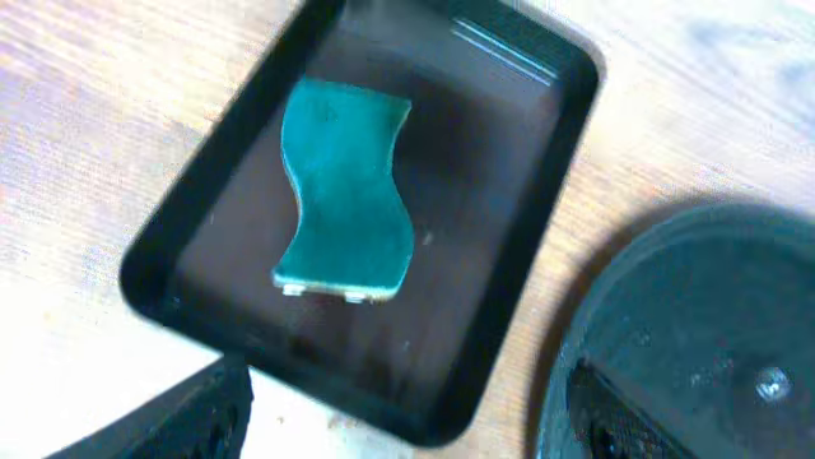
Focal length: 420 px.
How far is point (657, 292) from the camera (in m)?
0.288
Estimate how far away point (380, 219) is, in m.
0.232
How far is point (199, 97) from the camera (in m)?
0.258
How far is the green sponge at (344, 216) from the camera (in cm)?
24.3
